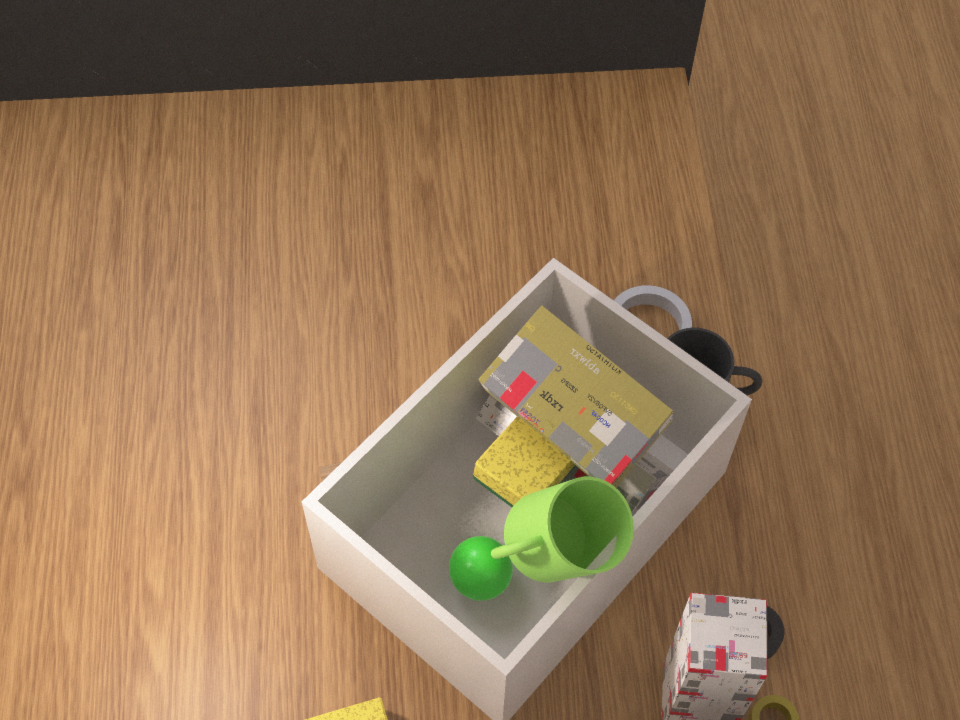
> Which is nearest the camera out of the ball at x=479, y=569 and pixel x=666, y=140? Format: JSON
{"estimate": "ball at x=479, y=569"}
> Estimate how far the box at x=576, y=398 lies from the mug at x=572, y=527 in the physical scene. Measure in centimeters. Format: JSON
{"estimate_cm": 13}
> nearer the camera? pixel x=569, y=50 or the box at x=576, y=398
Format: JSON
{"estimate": "box at x=576, y=398"}
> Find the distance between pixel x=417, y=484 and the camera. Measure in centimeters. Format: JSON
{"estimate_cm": 154}
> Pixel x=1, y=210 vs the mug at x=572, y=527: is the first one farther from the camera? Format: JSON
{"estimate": true}
